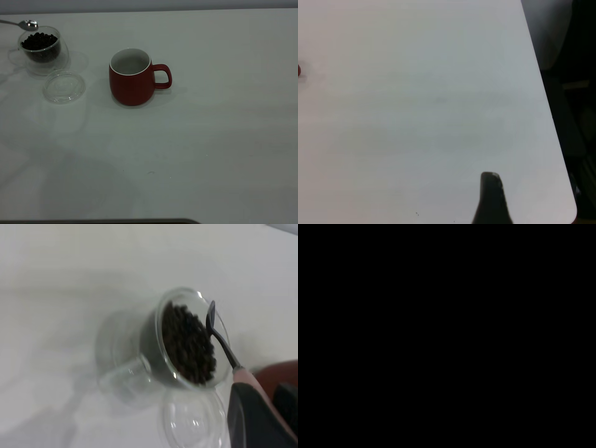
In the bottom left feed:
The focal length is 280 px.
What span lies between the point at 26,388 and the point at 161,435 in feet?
0.445

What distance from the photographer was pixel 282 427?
0.098 m

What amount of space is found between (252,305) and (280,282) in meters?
0.136

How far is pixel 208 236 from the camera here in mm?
446

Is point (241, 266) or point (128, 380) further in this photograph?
point (241, 266)

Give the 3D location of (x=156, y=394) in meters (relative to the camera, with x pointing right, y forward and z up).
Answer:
(0.005, 0.295, -0.057)

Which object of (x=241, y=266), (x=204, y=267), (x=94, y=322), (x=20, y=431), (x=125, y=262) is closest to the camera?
(x=20, y=431)

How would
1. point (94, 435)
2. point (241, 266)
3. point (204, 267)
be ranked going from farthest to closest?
point (241, 266) → point (204, 267) → point (94, 435)

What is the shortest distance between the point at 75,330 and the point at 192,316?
0.352 feet

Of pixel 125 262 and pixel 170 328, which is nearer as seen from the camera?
pixel 170 328

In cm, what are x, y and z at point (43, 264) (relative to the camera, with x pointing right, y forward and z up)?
(-9.8, 26.0, 6.7)

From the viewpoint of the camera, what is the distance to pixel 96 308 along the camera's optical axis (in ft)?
0.924

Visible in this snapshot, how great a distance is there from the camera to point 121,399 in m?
0.269

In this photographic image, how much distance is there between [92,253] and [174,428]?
0.657 feet

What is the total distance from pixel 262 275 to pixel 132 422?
0.385 metres

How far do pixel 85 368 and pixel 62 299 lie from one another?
0.219 ft

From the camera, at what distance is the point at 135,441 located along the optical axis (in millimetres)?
266

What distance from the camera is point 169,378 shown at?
0.234 metres

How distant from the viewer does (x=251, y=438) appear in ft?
0.278

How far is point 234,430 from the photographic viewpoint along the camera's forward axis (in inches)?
4.47

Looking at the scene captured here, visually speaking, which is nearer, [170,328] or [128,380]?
[170,328]

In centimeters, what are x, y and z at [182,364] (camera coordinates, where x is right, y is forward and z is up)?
(2.5, 23.1, -2.0)

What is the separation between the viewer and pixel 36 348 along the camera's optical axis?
23.5cm
